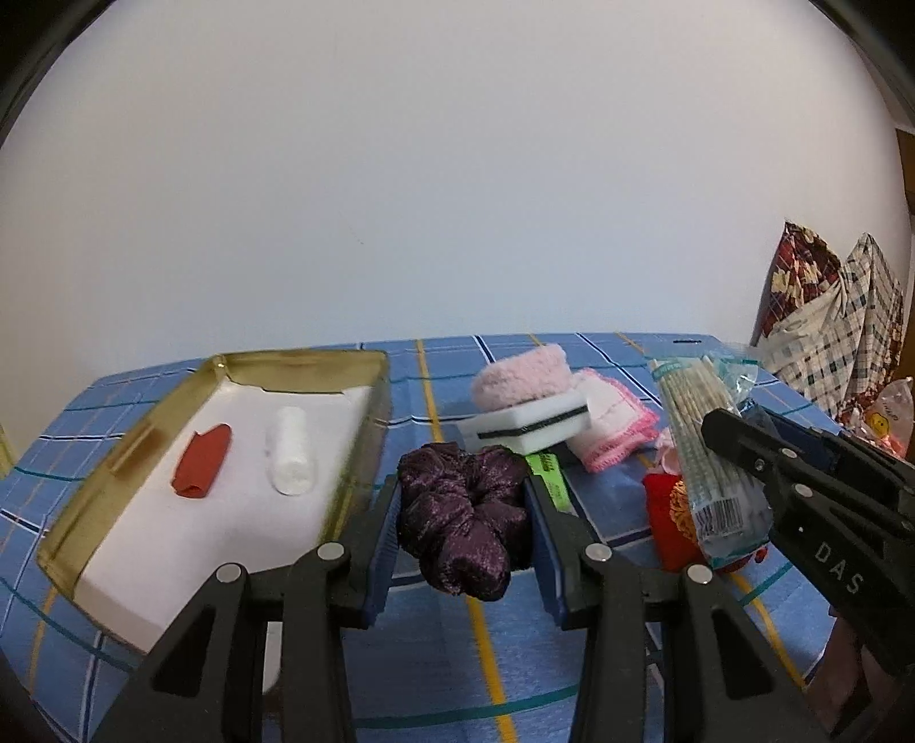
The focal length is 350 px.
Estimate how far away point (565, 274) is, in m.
0.405
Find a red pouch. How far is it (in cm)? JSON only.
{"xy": [671, 526], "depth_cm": 15.2}
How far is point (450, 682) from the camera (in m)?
0.105
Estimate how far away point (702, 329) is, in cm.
50.7
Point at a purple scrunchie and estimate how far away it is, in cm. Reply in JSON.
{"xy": [462, 514], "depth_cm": 9.1}
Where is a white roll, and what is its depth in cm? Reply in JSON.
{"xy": [293, 452], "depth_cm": 18.7}
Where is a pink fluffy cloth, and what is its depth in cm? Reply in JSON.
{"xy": [522, 378], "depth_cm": 20.9}
